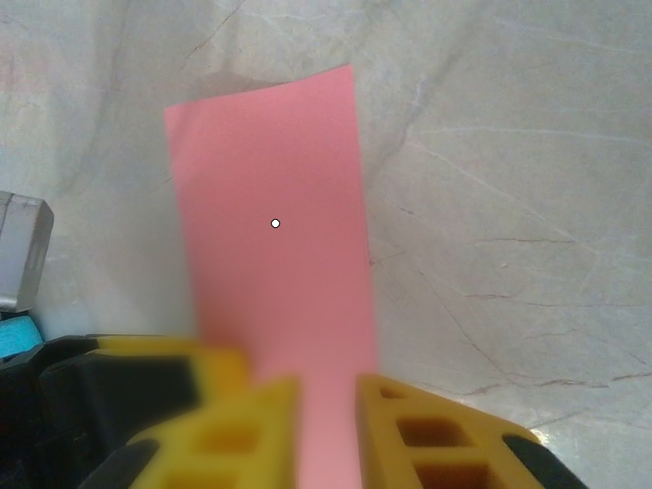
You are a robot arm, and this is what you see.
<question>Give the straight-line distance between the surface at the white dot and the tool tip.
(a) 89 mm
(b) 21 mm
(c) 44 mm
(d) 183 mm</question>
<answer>a</answer>
